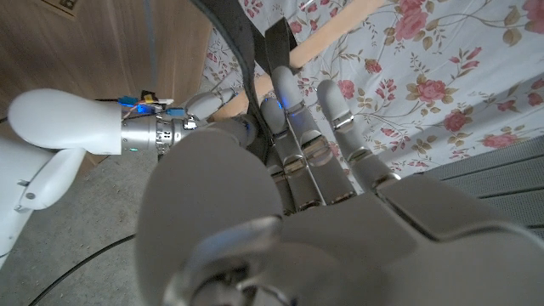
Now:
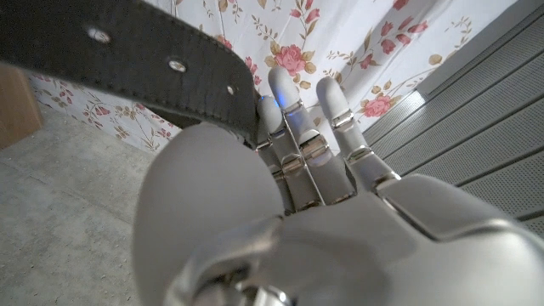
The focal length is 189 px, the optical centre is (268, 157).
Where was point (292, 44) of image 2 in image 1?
[439, 80]
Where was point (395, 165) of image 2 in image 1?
[478, 184]
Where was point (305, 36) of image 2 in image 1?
[455, 77]
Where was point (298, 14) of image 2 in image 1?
[457, 61]
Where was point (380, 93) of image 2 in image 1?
[508, 132]
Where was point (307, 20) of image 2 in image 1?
[463, 67]
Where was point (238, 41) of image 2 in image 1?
[389, 66]
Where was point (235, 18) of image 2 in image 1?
[395, 51]
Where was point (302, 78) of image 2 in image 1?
[435, 105]
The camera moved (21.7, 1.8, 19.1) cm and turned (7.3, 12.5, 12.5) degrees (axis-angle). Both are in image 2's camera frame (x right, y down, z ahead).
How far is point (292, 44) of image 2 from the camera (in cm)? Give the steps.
In image 1: (439, 80)
Lens distortion: small, but non-square pixels can throw off triangulation
Depth ≈ 36.4 cm
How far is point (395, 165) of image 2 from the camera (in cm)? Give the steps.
In image 1: (478, 184)
Lens distortion: small
With the camera's turn undone = (478, 184) rotated by (-7.3, -12.5, -12.5) degrees = (407, 167)
Parallax in x = 407 - 395 = 12 px
Pixels from centre = 407 - 268 = 139 px
Depth = (focal length × move right - pixels from centre × move ahead) / parallax = (189 × 21.7 - 139 × 19.1) / 12 = (4101.3 - 2654.9) / 12 = 1446.4 / 12 = 120.5 cm
